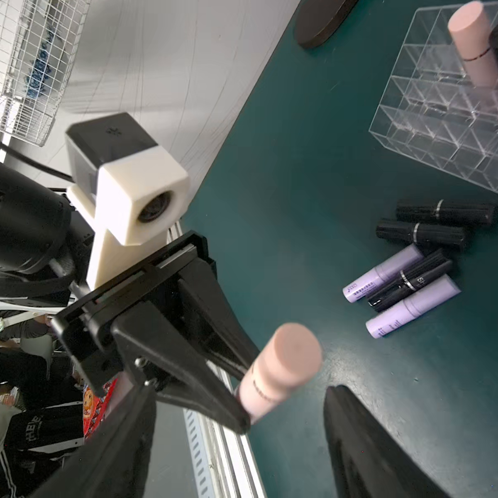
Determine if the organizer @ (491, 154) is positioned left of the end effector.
no
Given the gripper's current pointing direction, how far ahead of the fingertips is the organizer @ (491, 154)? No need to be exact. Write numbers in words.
nineteen centimetres
